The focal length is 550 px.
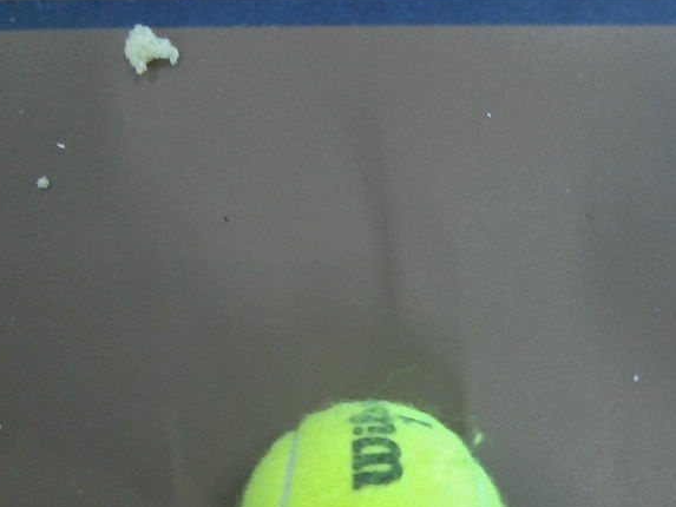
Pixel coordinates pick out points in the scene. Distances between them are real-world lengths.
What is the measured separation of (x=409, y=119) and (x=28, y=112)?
0.398 feet

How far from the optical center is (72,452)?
0.173 metres

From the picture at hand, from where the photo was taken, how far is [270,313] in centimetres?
17.3

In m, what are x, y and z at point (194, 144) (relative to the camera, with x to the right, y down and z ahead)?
(-0.046, -0.035, 0.174)

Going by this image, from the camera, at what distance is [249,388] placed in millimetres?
173

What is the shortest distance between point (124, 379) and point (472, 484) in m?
0.110

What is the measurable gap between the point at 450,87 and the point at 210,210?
0.086m

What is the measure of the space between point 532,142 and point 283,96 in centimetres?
8.1

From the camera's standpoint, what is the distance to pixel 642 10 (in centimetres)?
17.5

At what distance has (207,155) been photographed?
0.174m

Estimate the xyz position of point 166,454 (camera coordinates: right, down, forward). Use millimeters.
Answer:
(-54, 63, 173)

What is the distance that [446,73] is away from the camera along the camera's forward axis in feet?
0.572

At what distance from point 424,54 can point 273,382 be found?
11.5 cm

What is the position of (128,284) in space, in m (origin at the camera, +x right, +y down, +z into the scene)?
(-0.066, 0.010, 0.173)

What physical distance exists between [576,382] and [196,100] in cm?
15.0

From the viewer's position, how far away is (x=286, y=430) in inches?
6.80

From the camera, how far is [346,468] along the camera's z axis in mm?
123

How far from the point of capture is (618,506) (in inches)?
6.79
